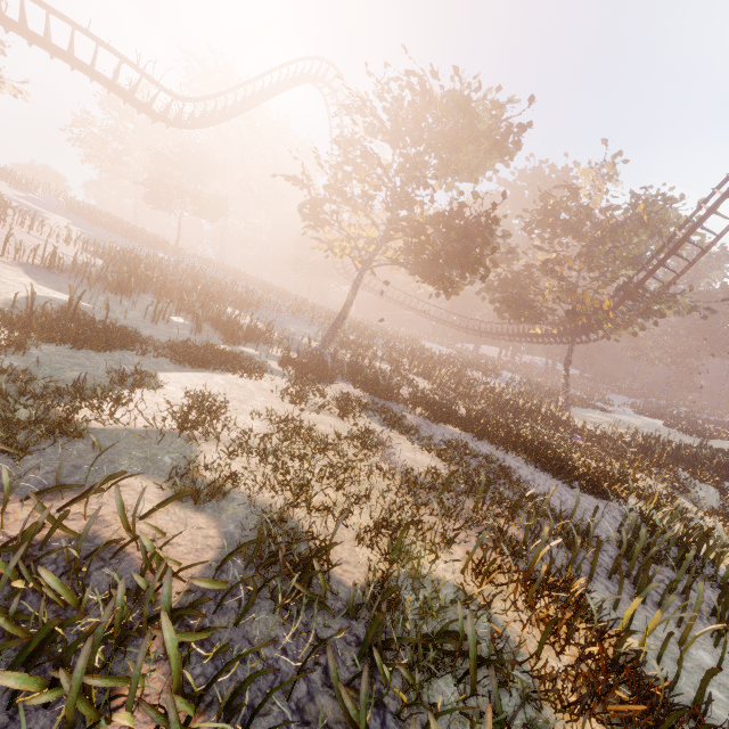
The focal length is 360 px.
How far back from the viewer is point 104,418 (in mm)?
6945

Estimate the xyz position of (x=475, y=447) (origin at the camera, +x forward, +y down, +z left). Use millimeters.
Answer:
(13305, 3014, -4054)

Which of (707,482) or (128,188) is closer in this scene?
(707,482)

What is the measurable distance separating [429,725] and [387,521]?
332 cm

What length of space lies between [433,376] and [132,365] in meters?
19.4

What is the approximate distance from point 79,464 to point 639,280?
30.9 metres

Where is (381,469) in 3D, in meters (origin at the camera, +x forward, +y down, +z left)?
(8.73, 2.52, -0.40)

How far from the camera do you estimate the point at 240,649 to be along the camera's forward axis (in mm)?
3564

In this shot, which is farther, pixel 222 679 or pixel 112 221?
pixel 112 221

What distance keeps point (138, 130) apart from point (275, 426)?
53.5 meters

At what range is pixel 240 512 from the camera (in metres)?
5.64

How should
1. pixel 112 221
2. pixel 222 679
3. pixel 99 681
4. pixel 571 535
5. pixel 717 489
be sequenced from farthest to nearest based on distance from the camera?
pixel 112 221
pixel 717 489
pixel 571 535
pixel 222 679
pixel 99 681

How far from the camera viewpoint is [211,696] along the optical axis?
3.10 m

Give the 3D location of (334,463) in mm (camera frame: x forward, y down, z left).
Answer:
(8391, 2268, 695)

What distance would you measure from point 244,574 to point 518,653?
3.53 meters

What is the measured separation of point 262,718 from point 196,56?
63019 millimetres

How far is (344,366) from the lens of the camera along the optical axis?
1752cm

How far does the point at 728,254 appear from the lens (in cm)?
7519

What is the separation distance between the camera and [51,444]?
558cm

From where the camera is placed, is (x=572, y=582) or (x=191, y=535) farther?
(x=572, y=582)

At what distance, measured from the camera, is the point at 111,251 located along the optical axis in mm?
20938

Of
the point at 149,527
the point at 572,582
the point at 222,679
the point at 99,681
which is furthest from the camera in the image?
the point at 572,582

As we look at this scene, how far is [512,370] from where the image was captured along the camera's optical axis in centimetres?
5925
